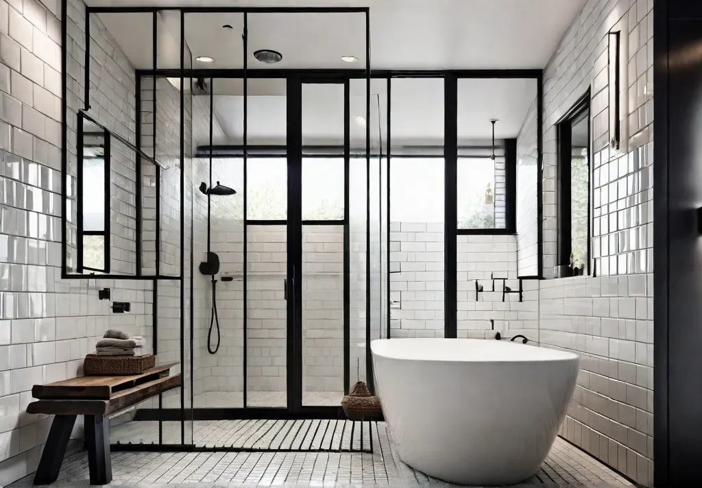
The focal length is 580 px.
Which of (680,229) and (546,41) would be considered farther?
(546,41)

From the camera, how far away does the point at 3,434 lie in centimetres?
268

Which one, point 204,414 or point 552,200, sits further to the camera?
point 552,200

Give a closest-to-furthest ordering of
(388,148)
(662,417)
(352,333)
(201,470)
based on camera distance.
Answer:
(662,417)
(201,470)
(352,333)
(388,148)

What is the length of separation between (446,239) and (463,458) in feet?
7.20

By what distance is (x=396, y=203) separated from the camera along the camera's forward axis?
18.4 ft

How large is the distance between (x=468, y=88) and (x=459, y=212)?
4.34 ft

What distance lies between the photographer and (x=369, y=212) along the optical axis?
153 inches

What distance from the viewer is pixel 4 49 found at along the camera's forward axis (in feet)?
9.10

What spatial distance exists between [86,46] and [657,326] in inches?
138

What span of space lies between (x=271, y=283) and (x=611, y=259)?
199 centimetres

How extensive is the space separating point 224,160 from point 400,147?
2114mm

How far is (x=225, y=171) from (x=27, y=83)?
113 centimetres

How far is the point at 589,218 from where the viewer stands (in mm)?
3570

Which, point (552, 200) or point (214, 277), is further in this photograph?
point (552, 200)

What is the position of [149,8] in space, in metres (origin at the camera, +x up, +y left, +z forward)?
(1.47, 1.25, 3.64)

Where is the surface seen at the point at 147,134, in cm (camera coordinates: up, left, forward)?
(68, 127, 364)

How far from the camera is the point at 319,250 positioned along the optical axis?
3.87 m

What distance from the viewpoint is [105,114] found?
355cm

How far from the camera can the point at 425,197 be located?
17.9 feet

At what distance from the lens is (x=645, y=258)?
2738mm

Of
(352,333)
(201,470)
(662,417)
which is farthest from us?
(352,333)

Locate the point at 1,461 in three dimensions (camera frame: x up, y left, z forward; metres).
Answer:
(-1.00, 1.60, 2.68)
